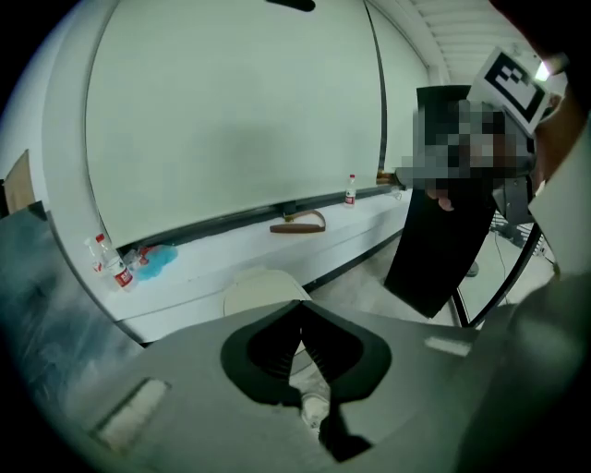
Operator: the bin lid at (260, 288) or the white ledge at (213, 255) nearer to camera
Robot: The bin lid.
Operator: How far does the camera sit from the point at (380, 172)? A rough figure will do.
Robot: 103 centimetres.
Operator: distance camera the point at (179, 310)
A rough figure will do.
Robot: 41 centimetres.
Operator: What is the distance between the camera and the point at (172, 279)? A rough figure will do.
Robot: 38 centimetres.
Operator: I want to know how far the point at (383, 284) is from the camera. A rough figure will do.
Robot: 78 centimetres.
